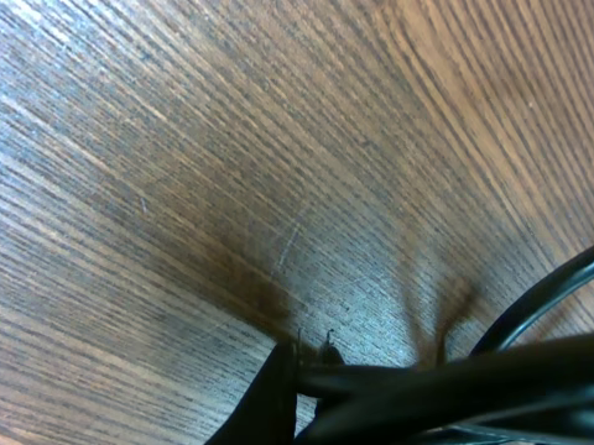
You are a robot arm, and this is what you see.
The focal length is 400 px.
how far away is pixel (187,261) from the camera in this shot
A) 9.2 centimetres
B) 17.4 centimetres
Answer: A
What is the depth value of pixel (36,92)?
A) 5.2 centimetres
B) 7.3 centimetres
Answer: B
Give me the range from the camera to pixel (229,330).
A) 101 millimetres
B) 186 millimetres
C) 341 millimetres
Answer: A
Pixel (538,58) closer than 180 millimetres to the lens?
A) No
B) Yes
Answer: B
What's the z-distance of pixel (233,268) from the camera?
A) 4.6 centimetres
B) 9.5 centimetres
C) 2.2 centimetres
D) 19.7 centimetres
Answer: B
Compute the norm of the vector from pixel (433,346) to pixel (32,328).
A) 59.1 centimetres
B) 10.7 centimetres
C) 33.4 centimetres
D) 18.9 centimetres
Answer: B
